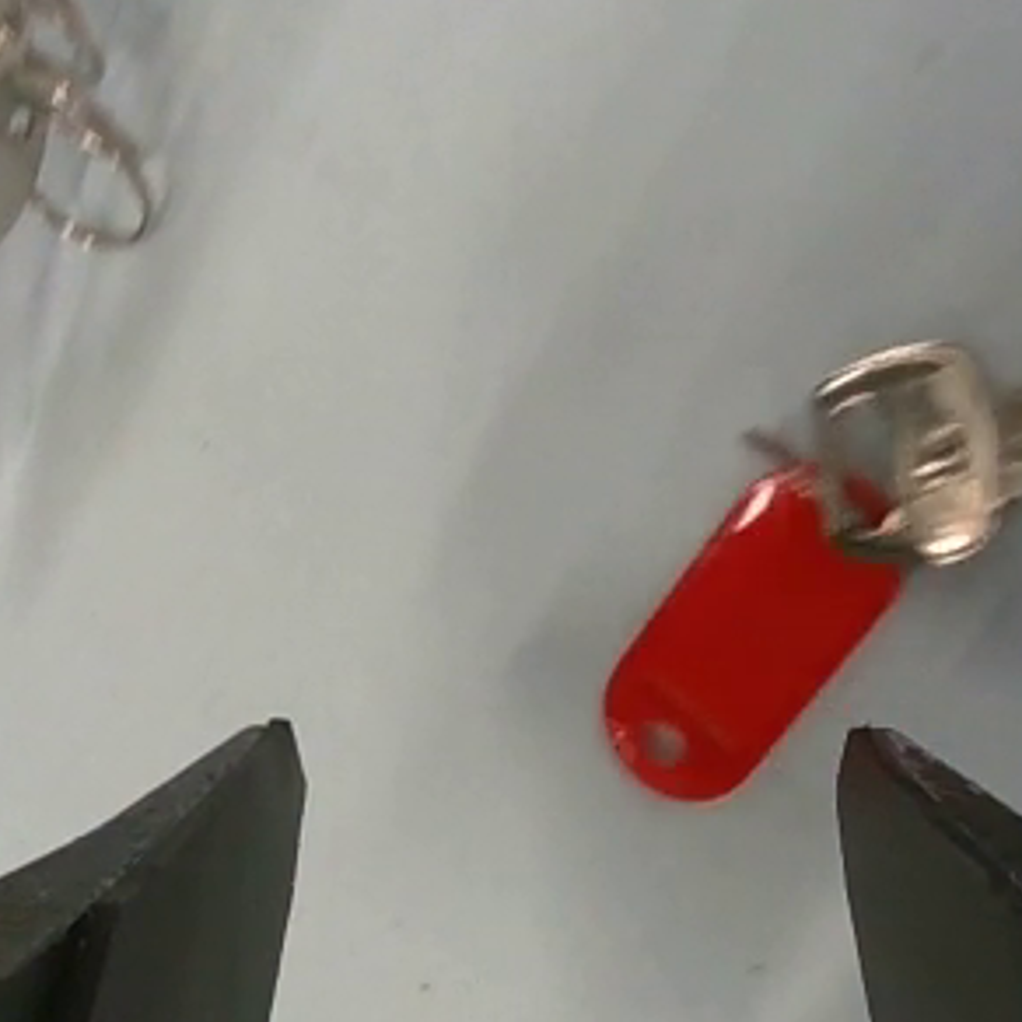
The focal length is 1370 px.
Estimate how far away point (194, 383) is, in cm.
20.6
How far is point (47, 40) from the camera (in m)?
0.189
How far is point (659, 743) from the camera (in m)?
0.175
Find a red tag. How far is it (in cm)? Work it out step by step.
Pixel: (768, 610)
Edges: (676, 589), (813, 699)
Size in the image = sqrt((813 - 676)^2 + (699 - 589)^2) = 176 px
True size ≈ 2.1 cm
Distance = focal length * true size / size in the image = 1370 * 2.1 / 176 = 16.3 cm
